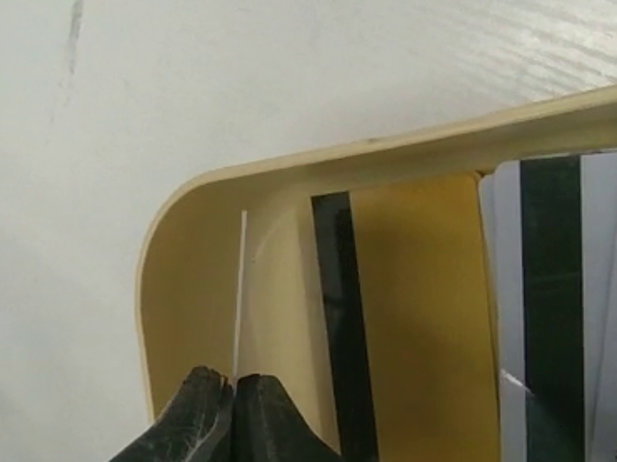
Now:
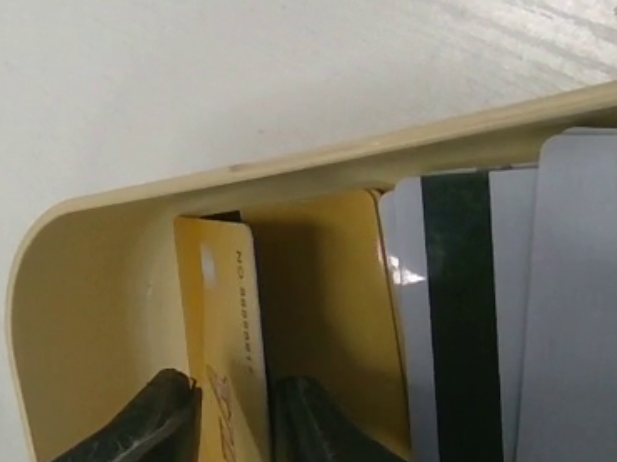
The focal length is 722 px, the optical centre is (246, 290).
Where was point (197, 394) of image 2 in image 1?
moved
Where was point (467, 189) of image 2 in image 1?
[560, 170]
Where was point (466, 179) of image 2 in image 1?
[559, 162]
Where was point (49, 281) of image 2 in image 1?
[176, 258]
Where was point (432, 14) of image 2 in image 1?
[528, 31]
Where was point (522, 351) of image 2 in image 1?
[606, 310]
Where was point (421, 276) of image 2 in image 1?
[515, 249]
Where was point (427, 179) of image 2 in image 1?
[525, 162]
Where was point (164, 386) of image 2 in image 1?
on the gripper
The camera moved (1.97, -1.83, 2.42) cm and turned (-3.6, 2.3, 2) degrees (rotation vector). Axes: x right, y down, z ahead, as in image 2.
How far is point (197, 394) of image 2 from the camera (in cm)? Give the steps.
In image 1: it moved, so can't triangulate
Depth by eye ≈ 13.9 cm
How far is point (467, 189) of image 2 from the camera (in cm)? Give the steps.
In image 1: (560, 170)
Lens distortion: small
Without the rotation = (560, 170) rotated by (3.6, -2.3, -2) degrees = (525, 115)
Parallax in y = 115 - 189 = -74 px
Pixels from centre = 115 - 290 = -175 px
Depth = (focal length × move down - pixels from centre × move ahead) / parallax = (722 × (-1.83) - (-175) × 2.42) / (-74) = (-1321.26 - (-423.5)) / (-74) = -897.76 / (-74) = 12.1 cm
